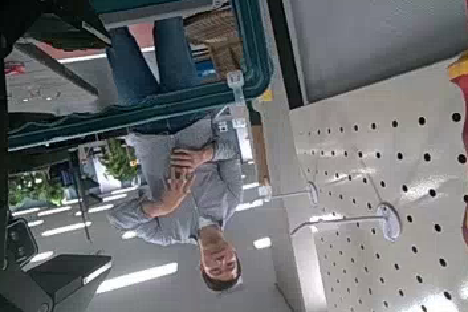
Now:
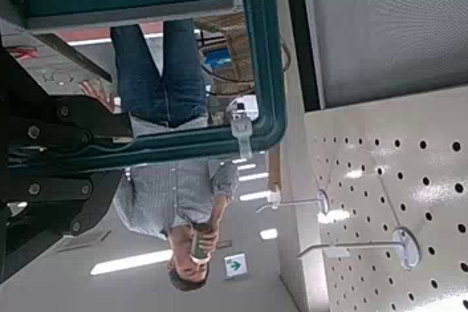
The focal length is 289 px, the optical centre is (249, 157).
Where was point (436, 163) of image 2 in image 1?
[407, 139]
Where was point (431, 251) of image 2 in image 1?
[409, 219]
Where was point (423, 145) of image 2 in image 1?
[395, 124]
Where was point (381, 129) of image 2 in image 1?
[358, 116]
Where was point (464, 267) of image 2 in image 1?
[437, 228]
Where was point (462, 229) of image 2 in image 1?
[432, 193]
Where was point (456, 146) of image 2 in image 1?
[422, 121]
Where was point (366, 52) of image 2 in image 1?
[341, 49]
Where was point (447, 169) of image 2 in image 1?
[416, 142]
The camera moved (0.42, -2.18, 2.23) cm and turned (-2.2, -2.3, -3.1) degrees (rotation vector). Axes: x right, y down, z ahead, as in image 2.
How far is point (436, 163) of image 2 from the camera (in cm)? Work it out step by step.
Same point in image 1: (407, 139)
Lens distortion: small
With the camera's turn undone = (407, 139) rotated by (2.2, 2.3, 3.1) degrees = (424, 136)
Disparity in y = 136 - 163 = -27 px
Pixels from centre = 136 - 157 = -21 px
Depth = (focal length * move down - pixels from centre * move ahead) / disparity = (289 * (-2.18) - (-21) * 2.23) / (-27) = (-630.02 - (-46.83)) / (-27) = -583.19 / (-27) = 21.6 cm
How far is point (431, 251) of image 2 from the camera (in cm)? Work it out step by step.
Same point in image 1: (409, 219)
Lens distortion: small
With the camera's turn undone = (409, 219) rotated by (2.2, 2.3, 3.1) degrees = (420, 218)
Disparity in y = 218 - 251 = -33 px
Pixels from centre = 218 - 157 = 61 px
Depth = (focal length * move down - pixels from centre * move ahead) / disparity = (289 * (-2.18) - 61 * 2.23) / (-33) = (-630.02 - 136.03) / (-33) = -766.05 / (-33) = 23.2 cm
